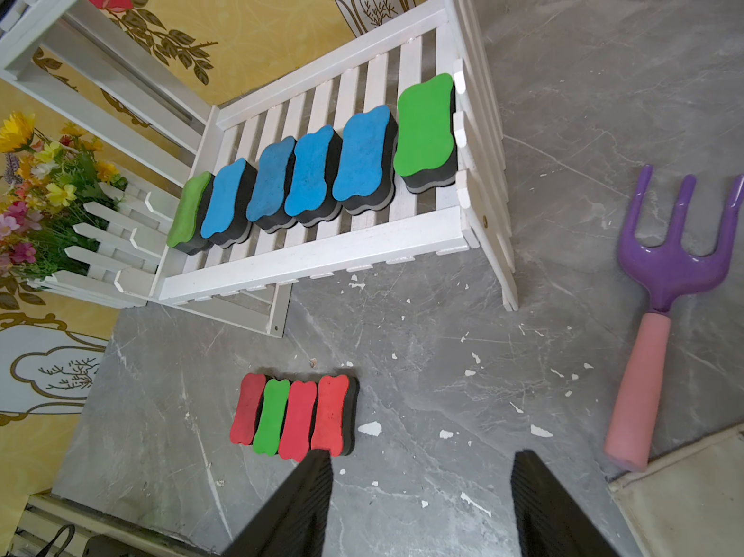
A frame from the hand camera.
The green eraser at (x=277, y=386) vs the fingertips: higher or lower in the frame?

The green eraser at (x=277, y=386) is higher in the frame.

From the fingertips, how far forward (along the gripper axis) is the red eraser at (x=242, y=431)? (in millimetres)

The red eraser at (x=242, y=431) is 183 mm ahead.

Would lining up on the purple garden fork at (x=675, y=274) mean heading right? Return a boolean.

True

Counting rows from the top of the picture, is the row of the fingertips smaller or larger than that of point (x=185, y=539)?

The row number is smaller for the fingertips.

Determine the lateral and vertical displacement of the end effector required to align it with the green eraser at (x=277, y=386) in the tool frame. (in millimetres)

In the tool frame, pointing the fingers straight at the green eraser at (x=277, y=386) calls for a shift of 154 mm left and 164 mm down.

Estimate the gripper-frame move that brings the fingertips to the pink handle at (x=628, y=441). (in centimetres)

In the gripper's own frame, the offset from the fingertips to the pink handle at (x=628, y=441) is 14.0 cm right, 9.4 cm down and 8.5 cm forward.

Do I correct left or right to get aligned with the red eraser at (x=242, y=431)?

I'm going with left.

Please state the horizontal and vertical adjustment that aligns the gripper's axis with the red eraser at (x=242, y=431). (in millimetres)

Aligning the claw with the red eraser at (x=242, y=431) in the tool frame takes 193 mm left and 205 mm down.

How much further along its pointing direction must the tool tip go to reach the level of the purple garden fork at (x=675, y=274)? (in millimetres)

Something like 162 mm.

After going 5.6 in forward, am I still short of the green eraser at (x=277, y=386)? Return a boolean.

True

